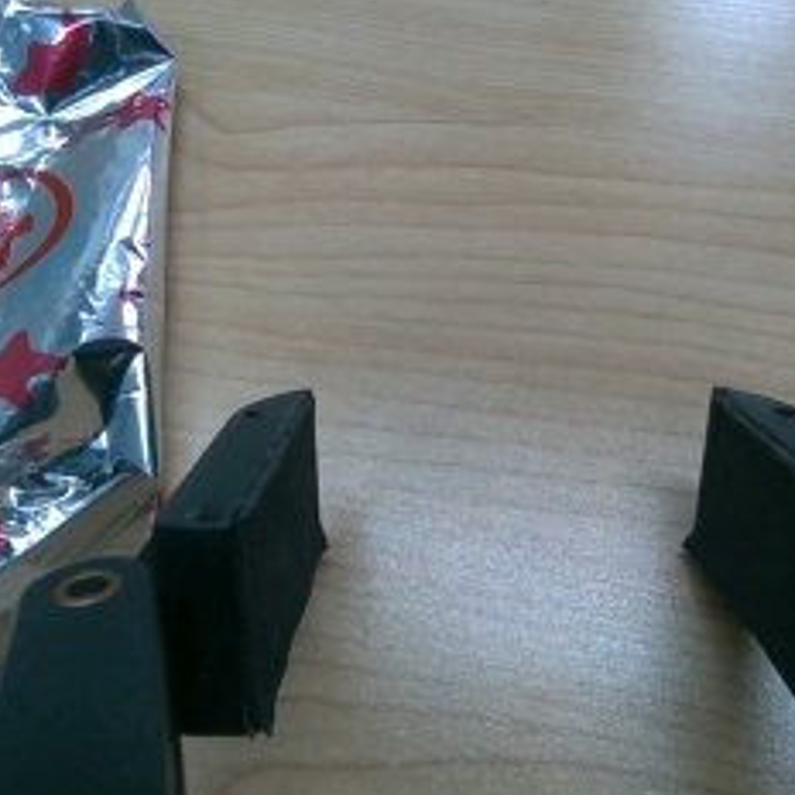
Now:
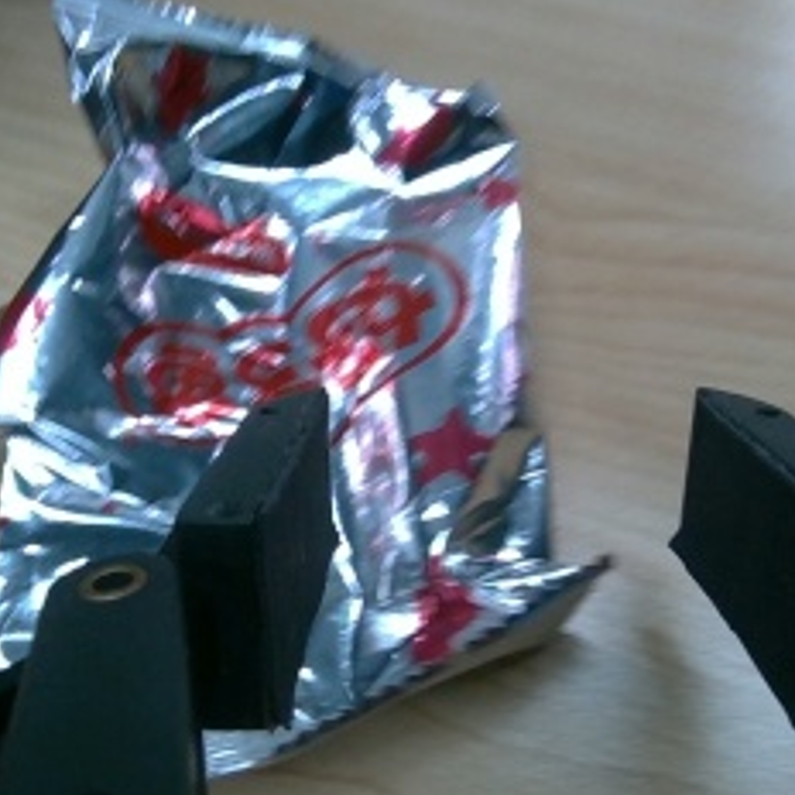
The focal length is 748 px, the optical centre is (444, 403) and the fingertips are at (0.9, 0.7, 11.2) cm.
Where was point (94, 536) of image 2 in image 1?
out of view
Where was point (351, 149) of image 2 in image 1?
out of view
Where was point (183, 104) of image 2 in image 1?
out of view
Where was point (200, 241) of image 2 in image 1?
out of view
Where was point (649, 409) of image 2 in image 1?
[288, 315]
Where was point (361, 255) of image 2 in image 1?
out of view
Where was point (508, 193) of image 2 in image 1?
[153, 110]
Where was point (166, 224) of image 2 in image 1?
out of view
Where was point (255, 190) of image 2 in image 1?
out of view
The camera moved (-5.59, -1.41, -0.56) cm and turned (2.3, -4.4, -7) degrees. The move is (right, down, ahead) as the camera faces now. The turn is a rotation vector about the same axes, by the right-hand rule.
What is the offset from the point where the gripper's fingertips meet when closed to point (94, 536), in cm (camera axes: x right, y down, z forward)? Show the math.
Same point in image 1: out of view, so can't triangulate
Depth: about 12.3 cm
Right of the camera = (x - centre x) * depth / focal length = (94 - 444) * 12.3 / 748 = -5.8 cm
Down from the camera = (y - centre y) * depth / focal length = (536 - 403) * 12.3 / 748 = 2.2 cm
Offset = (right, down, depth) - fingertips = (-5.8, 2.2, 12.3) - (0.9, 0.7, 11.2) = (-6.7, 1.5, 1.1) cm
Between the fingers? no
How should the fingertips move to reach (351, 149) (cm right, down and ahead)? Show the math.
Same point in image 1: out of view, so can't triangulate
Depth: about 17.3 cm
Right of the camera = (x - centre x) * depth / focal length = (351 - 444) * 17.3 / 748 = -2.2 cm
Down from the camera = (y - centre y) * depth / focal length = (149 - 403) * 17.3 / 748 = -5.9 cm
Offset = (right, down, depth) - fingertips = (-2.2, -5.9, 17.3) - (0.9, 0.7, 11.2) = (-3.1, -6.6, 6.1) cm
Between the fingers? no
